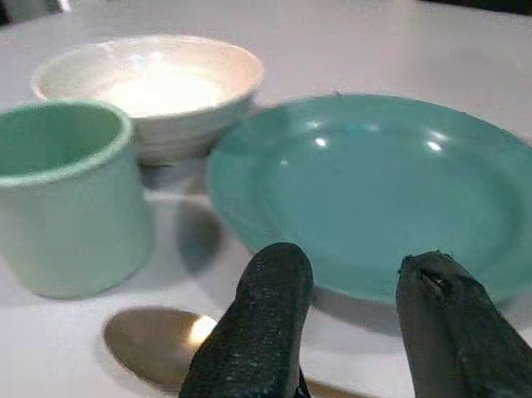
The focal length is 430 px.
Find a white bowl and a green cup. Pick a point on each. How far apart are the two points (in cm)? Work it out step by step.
White bowl: pixel (185, 87), depth ≈ 37.5 cm
Green cup: pixel (64, 208), depth ≈ 19.6 cm
Offset across the image ≈ 11.8 cm
Depth offset = 37.5 − 19.6 = 17.9 cm
Straight-line distance = √(offset across the image² + depth offset²) = √(11.8² + 17.9²) = 21.4 cm
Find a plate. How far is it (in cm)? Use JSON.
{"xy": [369, 181], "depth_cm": 31.5}
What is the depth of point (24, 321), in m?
0.221
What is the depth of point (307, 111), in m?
0.347
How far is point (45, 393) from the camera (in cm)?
19.3
